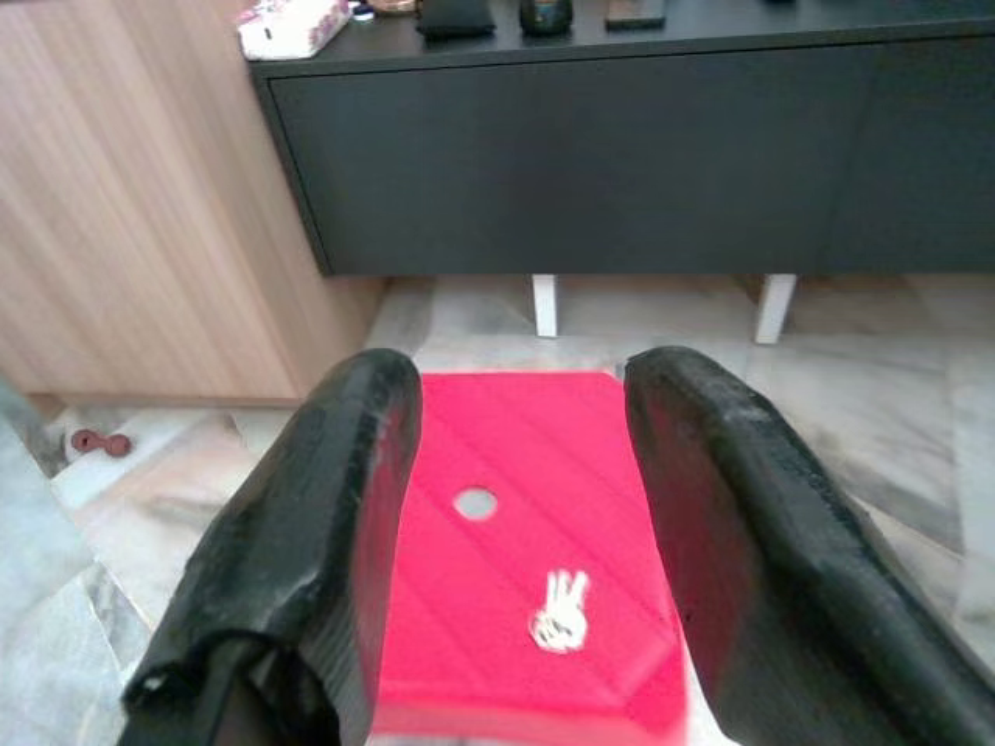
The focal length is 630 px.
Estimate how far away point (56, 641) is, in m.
0.875
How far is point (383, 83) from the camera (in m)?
0.830
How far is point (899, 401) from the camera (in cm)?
102.3
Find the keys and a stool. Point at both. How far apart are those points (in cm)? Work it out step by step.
Keys: pixel (560, 611), depth: about 37.1 cm
Stool: pixel (499, 428), depth: about 48.9 cm
Offset across the image: about 10.4 cm
Depth offset = 48.9 - 37.1 = 11.8 cm
Total distance = sqrt(offset across the image^2 + depth offset^2) = sqrt(10.4^2 + 11.8^2) = 15.7 cm
